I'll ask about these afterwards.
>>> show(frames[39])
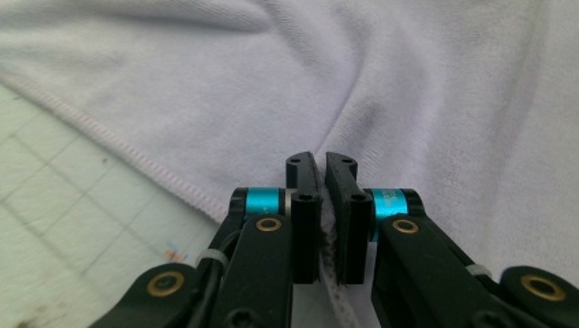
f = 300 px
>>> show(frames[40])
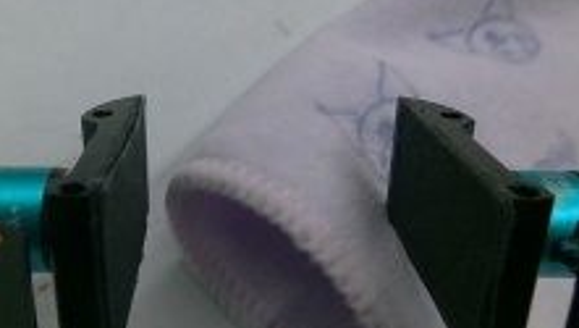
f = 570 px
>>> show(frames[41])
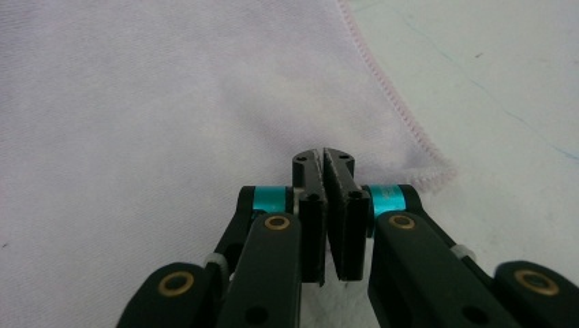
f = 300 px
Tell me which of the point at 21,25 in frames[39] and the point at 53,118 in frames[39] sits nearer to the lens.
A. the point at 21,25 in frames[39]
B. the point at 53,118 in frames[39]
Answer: B
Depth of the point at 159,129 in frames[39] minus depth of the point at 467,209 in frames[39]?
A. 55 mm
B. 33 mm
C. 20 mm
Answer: B
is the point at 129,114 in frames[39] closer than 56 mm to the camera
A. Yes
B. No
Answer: B
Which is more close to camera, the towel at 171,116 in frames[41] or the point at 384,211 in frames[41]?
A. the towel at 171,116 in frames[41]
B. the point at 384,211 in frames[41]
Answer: B
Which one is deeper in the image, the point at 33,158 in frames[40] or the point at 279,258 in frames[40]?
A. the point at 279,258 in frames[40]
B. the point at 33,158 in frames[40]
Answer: B
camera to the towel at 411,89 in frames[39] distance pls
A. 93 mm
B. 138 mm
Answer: B
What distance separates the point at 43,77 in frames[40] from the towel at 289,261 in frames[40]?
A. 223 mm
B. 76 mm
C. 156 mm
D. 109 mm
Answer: B
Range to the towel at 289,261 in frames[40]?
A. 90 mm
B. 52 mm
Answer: A
